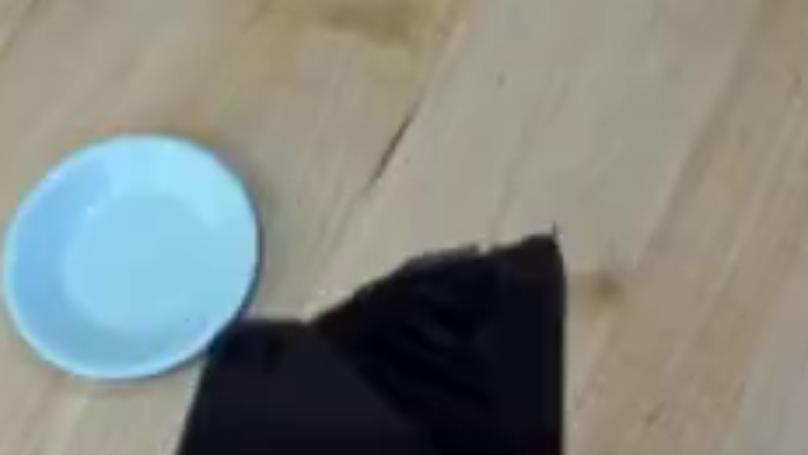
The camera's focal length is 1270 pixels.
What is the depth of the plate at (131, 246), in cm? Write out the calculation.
Real span ≈ 7.9 cm
Edge pixels: (36, 351), (222, 166)
Span in pixels = sqrt((222 - 36)^2 + (351 - 166)^2) = 262 px
Depth = focal length * real span / span in pixels = 1270 * 7.9 / 262 = 38.3 cm
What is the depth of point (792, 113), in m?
0.427
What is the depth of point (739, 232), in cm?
41.3
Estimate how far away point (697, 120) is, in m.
0.427
